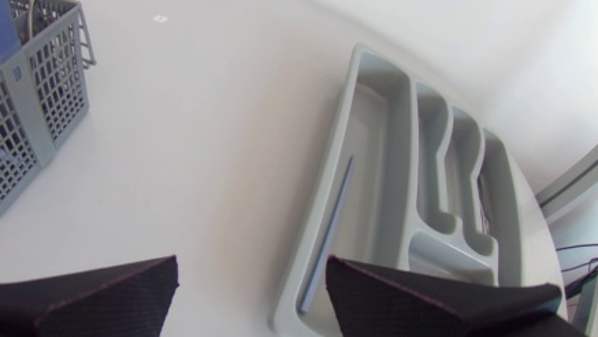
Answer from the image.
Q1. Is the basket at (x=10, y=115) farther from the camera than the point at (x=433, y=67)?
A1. no

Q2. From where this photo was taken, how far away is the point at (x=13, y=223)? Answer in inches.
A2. 6.5

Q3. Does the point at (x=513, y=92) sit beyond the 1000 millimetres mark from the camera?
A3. no

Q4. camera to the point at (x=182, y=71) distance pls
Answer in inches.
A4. 12.8

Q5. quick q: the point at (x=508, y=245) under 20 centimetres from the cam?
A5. no

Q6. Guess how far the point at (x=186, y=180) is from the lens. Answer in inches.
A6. 9.9

